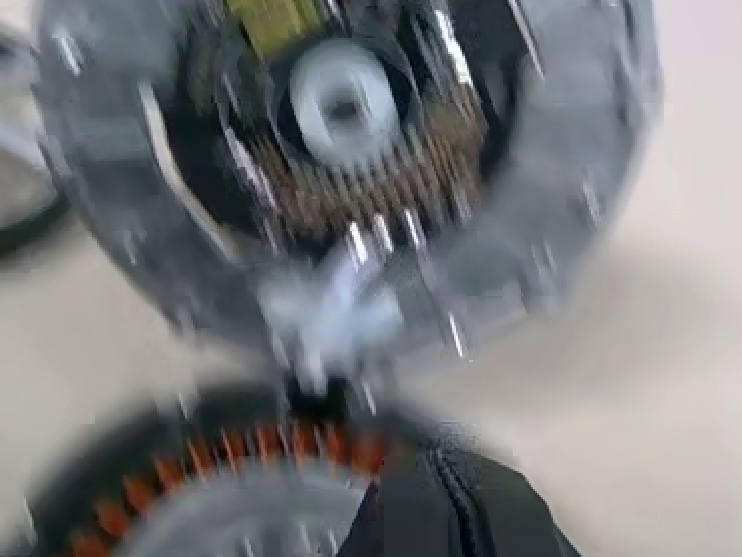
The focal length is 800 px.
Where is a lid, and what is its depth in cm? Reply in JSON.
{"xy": [344, 131], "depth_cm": 13.2}
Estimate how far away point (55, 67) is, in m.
0.120
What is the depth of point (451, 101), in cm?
12.8
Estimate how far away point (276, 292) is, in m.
0.143
